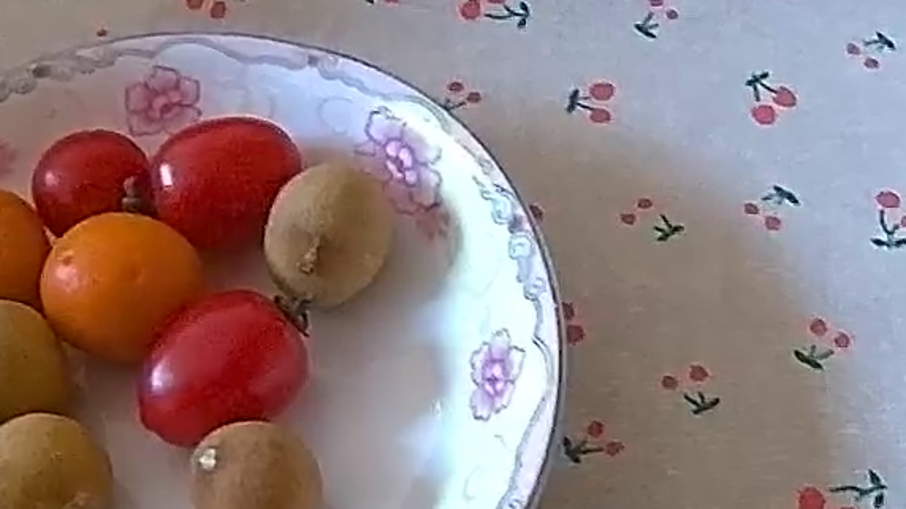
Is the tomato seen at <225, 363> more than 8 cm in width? no
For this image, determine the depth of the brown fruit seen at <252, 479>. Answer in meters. 0.223
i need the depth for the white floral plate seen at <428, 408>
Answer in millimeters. 244
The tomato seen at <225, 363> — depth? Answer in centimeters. 23.6
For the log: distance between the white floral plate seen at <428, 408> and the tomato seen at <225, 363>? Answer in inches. 1.7
